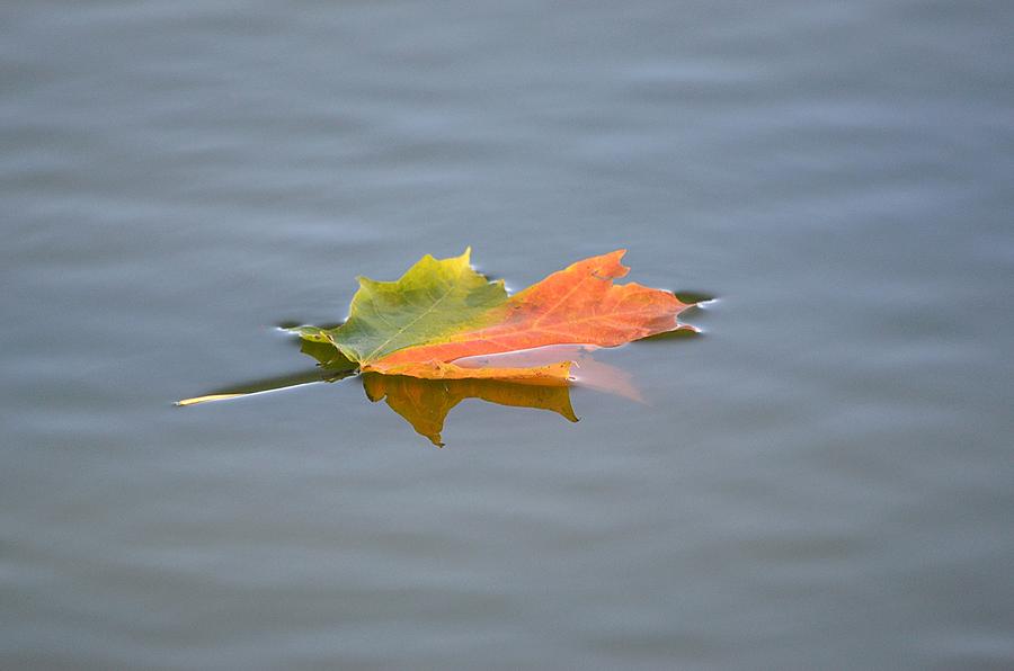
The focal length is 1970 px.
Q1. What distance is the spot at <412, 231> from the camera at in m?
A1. 0.647

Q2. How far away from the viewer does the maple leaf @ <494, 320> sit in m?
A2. 0.571

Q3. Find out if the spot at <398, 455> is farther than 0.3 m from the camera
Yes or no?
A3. yes

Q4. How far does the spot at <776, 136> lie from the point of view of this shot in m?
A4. 0.712

